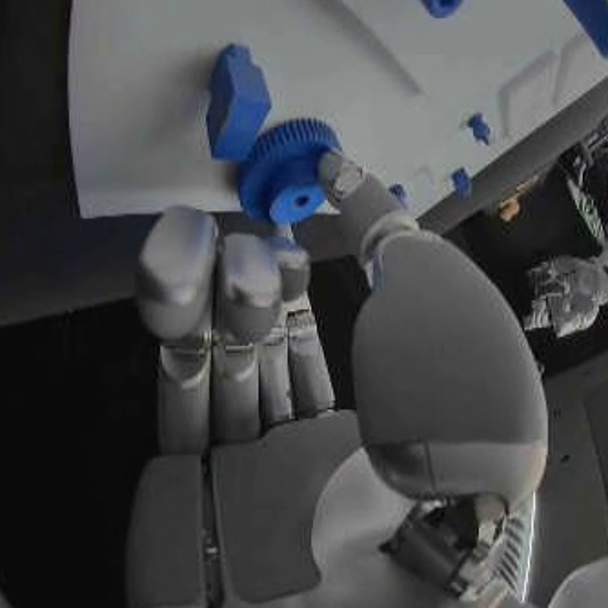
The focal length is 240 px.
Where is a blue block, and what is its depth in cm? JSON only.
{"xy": [241, 101], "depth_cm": 5.7}
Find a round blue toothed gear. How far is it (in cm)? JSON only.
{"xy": [279, 182], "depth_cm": 11.0}
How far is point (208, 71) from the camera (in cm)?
6.7
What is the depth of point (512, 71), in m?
0.122
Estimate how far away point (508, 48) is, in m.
0.098
